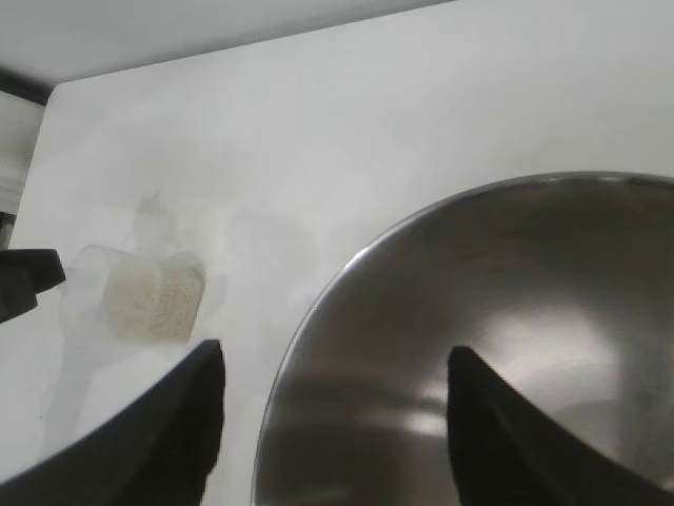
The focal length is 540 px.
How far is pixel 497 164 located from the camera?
0.895 feet

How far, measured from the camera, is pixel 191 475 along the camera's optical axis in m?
0.099

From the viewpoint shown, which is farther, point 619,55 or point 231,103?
point 231,103

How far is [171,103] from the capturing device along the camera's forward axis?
48.6 cm

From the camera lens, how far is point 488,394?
0.319 feet

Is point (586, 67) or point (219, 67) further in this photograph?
point (219, 67)

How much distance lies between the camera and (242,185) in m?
0.393

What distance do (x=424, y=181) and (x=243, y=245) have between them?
0.468 ft

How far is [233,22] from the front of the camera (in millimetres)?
439

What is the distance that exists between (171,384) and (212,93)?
0.388m

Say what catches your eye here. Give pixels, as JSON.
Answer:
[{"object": "rice container", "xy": [348, 423]}, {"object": "rice scoop", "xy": [132, 296]}]

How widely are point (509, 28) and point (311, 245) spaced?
0.164 m

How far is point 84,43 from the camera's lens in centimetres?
55.4

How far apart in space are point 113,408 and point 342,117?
272 millimetres

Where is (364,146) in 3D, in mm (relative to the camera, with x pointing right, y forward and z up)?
(15, 330, 58)

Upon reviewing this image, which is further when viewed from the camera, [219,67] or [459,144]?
[219,67]

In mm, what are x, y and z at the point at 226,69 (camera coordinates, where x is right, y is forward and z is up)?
(-92, 445, 141)

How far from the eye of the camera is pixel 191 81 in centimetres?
47.4
